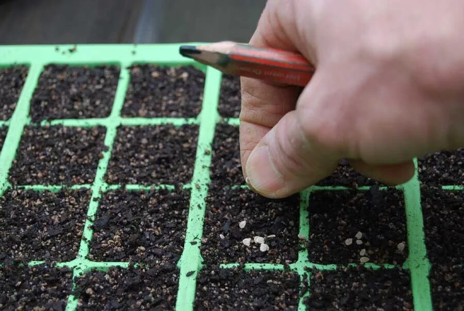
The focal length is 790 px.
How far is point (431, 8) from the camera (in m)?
0.259
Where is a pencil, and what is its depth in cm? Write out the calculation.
Location: (253, 62)
Edge pixels: (180, 48), (313, 72)
Size in the image = √((313 − 180)² + (72 − 48)²) = 135 px
True size ≈ 5.2 cm
Distance = focal length × true size / size in the image = 790 × 5.2 / 135 = 30.4 cm
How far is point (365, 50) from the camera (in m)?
0.260
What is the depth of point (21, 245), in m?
0.362
